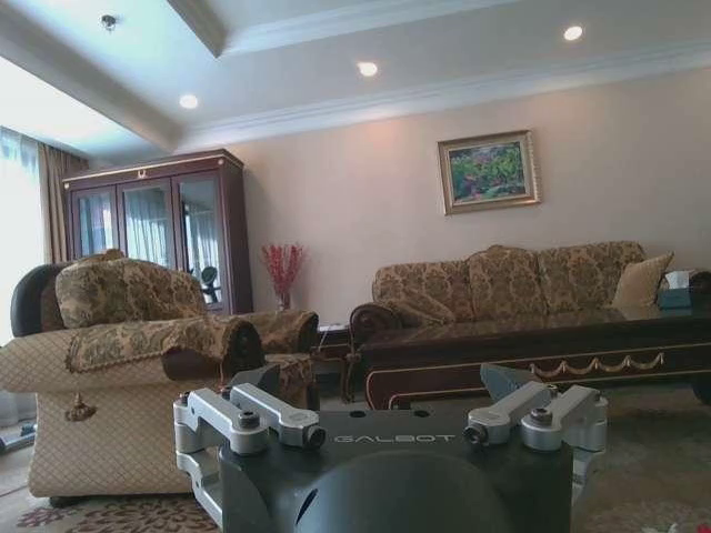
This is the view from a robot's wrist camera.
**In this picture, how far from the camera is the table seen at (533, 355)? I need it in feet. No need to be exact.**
Roughly 5 feet.

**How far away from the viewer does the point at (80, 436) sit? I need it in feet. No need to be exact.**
Roughly 5 feet.

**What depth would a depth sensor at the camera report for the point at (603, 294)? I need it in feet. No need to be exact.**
Roughly 10 feet.

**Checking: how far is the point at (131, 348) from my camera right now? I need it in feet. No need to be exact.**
Roughly 5 feet.

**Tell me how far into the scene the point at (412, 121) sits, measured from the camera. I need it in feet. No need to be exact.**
Roughly 12 feet.

